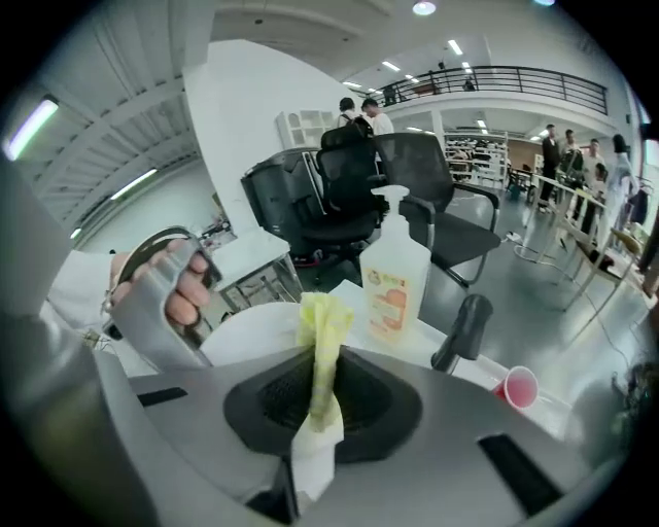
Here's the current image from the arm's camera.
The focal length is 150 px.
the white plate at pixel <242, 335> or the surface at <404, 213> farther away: the surface at <404, 213>
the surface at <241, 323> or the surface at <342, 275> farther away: the surface at <342, 275>
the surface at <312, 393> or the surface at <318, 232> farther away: the surface at <318, 232>
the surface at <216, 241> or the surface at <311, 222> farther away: the surface at <216, 241>
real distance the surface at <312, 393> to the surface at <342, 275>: 1224 millimetres
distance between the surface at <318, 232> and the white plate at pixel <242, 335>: 993 millimetres
